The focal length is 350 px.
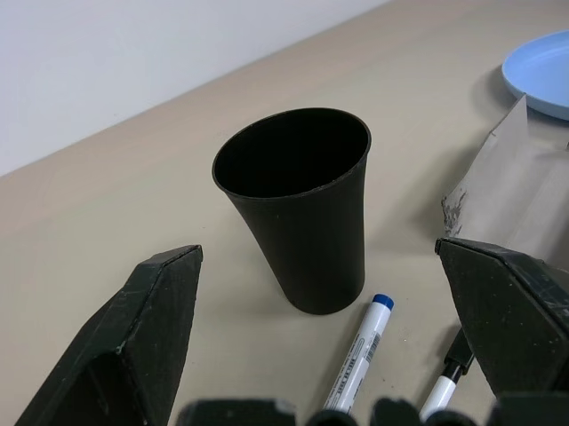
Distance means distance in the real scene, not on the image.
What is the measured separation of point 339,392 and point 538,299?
0.447 feet

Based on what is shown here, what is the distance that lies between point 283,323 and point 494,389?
0.522ft

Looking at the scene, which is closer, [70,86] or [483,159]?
[483,159]

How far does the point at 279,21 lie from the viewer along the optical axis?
58.0 cm

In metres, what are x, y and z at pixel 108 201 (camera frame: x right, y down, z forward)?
(-0.188, -0.013, 0.370)

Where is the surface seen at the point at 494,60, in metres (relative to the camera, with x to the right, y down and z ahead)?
(0.241, -0.177, 0.398)

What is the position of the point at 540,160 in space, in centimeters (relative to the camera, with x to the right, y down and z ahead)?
(19.8, -4.2, 26.8)

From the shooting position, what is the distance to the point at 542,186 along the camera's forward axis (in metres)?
0.248

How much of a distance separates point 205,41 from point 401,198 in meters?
0.431

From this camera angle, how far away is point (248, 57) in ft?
1.922

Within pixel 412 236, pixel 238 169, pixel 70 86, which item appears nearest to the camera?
pixel 238 169

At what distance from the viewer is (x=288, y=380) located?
20.2 centimetres

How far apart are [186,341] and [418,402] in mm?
148

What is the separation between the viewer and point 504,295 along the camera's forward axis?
73 millimetres

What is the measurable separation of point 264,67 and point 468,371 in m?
0.485

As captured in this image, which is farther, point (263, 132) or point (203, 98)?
point (203, 98)

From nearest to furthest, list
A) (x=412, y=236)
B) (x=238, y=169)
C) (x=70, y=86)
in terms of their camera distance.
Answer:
1. (x=238, y=169)
2. (x=412, y=236)
3. (x=70, y=86)

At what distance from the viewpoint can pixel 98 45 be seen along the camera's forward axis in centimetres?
48.8

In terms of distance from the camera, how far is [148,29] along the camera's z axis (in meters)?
0.505

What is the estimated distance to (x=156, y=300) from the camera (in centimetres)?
7.0

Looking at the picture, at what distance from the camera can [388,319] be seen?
214 millimetres

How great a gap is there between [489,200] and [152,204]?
0.292 meters

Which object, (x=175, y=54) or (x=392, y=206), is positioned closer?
(x=392, y=206)
